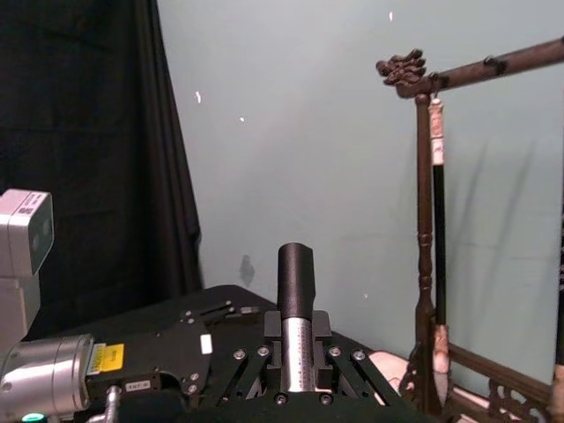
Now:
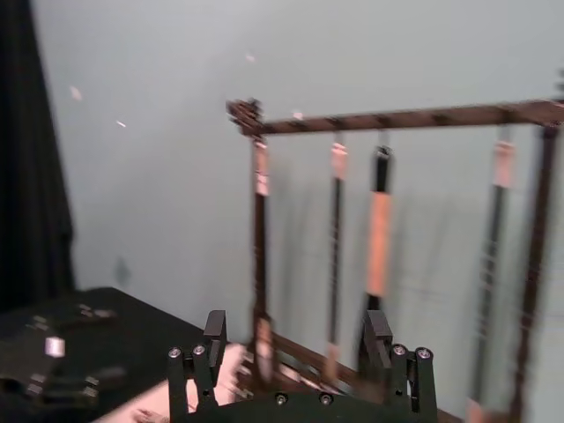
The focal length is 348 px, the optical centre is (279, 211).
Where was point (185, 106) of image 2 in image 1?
[310, 88]
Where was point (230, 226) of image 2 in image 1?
[369, 216]
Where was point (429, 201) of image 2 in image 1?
out of view
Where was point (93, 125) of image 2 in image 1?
[214, 125]
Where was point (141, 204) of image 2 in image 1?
[264, 199]
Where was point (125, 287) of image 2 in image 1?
[250, 286]
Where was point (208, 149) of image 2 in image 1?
[339, 131]
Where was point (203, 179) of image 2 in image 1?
[333, 166]
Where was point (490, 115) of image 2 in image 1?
out of view
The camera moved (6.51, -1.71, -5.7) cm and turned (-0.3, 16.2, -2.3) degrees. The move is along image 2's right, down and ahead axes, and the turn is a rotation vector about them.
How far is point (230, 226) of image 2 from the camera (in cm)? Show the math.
Match in image 1: (369, 216)
Lens distortion: small
With the camera's turn undone = (369, 216) rotated by (0.3, -16.2, 2.3) degrees = (268, 216)
Disparity in x = 268 - 230 = 38 px
Pixels from centre = 268 - 279 = -11 px
Depth = (focal length * move right - pixels from centre * move ahead) / disparity = (348 * 6.51 - (-11) * (-5.7)) / 38 = (2265.48 - 62.7) / 38 = 2202.78 / 38 = 58.0 cm
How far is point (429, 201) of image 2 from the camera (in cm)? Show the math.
Match in image 1: out of view, so can't triangulate
Depth by eye ≈ 37.2 cm
